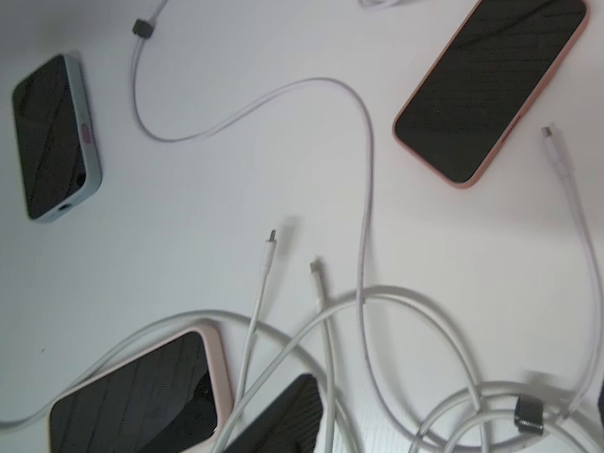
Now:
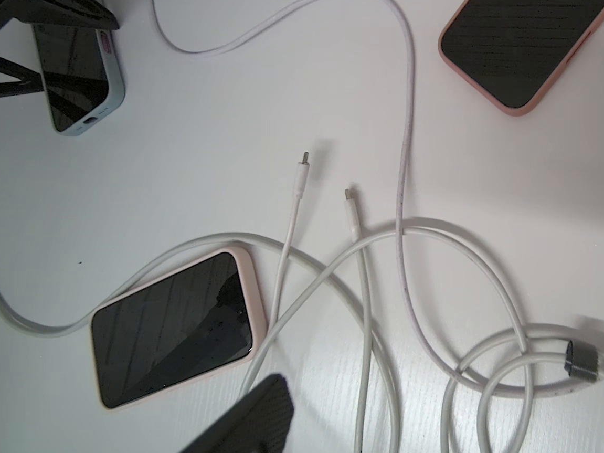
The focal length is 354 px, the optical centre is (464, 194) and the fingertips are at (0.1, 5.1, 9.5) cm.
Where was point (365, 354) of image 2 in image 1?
[329, 425]
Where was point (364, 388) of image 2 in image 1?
out of view
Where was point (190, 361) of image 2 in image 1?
[152, 447]
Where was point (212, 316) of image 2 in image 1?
[179, 398]
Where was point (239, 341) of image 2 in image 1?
[205, 420]
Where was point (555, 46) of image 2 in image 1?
[492, 129]
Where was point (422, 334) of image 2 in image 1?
[382, 400]
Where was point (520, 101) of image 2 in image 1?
[465, 176]
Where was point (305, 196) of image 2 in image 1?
[272, 271]
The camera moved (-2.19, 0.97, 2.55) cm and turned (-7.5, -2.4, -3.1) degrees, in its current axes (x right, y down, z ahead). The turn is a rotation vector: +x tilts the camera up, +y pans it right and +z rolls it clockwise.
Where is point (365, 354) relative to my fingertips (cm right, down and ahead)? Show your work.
In image 1: (329, 425)
Lens distortion: small
With the camera's turn undone = (329, 425) rotated by (7.5, 2.4, 3.1) degrees = (344, 355)
Shift in x = 344 - 365 = -21 px
Pixels from centre = 344 - 464 = -120 px
Depth = (focal length · move right - pixels from centre · move ahead) / shift = (354 · (-2.19) - (-120) · 2.55) / (-21) = (-775.26 - (-306)) / (-21) = -469.26 / (-21) = 22.3 cm
Right of the camera ≈ -6.3 cm
Down from the camera ≈ 9.4 cm
From the fingertips = (right, down, depth) - fingertips = (-6.3, 9.4, 22.3) - (0.1, 5.1, 9.5) = (-6.4, 4.3, 12.8) cm
Between the fingers? no
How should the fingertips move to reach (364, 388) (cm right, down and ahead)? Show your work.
In image 1: out of view, so can't triangulate
Depth ≈ 21.6 cm
Right of the camera ≈ -6.1 cm
Down from the camera ≈ 11.1 cm
From the fingertips = (right, down, depth) - fingertips = (-6.1, 11.1, 21.6) - (0.1, 5.1, 9.5) = (-6.2, 6.0, 12.1) cm
Between the fingers? no
